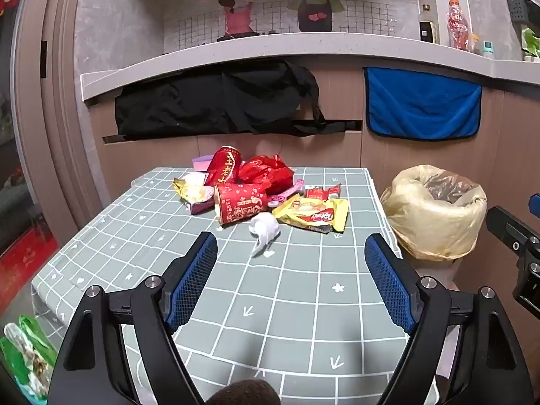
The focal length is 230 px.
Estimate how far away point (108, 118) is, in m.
0.604
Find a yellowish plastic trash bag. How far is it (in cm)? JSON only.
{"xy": [435, 209], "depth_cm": 36.9}
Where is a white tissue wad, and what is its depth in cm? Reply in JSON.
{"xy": [263, 224], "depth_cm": 31.1}
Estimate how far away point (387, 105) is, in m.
0.495
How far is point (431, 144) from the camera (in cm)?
53.0
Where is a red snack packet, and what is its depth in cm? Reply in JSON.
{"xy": [271, 172], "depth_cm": 41.1}
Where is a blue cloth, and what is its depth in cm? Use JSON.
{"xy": [410, 105], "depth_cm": 49.1}
